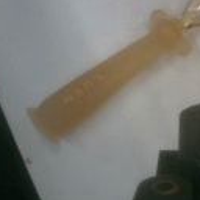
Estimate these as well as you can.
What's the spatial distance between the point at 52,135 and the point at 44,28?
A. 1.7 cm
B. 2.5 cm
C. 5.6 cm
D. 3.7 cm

C. 5.6 cm

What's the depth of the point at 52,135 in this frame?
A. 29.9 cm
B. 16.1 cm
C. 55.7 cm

B. 16.1 cm

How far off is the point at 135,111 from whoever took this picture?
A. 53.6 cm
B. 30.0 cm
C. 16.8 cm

C. 16.8 cm

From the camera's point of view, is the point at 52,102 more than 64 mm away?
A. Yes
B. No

A. Yes

